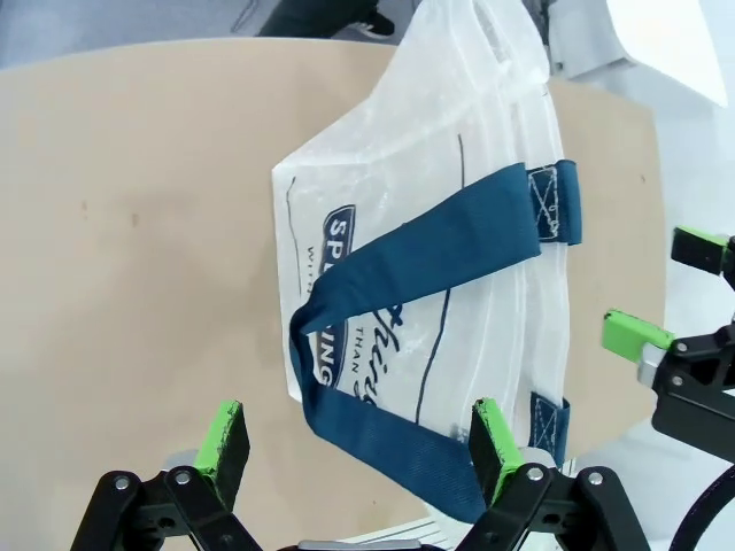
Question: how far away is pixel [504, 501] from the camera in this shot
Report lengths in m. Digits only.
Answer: 0.08

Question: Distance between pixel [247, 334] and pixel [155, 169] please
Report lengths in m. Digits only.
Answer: 0.19

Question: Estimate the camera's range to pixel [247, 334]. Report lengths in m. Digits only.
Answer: 0.41

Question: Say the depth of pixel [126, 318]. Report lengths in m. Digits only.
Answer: 0.37

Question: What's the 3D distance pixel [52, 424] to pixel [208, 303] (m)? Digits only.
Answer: 0.24

